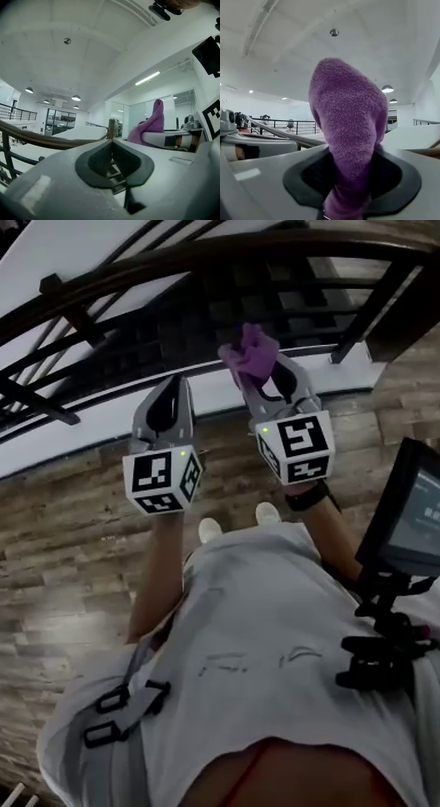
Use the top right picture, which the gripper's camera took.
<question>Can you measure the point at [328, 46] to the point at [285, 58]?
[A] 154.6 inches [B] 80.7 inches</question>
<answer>[B]</answer>
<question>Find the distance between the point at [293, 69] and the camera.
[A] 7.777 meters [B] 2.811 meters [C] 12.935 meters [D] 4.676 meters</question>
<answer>[D]</answer>
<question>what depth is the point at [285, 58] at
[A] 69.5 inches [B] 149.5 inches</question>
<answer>[B]</answer>
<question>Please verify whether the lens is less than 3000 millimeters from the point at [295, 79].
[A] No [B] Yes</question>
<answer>[A]</answer>
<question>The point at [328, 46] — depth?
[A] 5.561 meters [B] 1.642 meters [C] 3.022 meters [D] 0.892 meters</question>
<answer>[C]</answer>
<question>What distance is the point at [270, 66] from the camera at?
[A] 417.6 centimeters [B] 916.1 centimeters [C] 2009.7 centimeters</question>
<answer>[A]</answer>
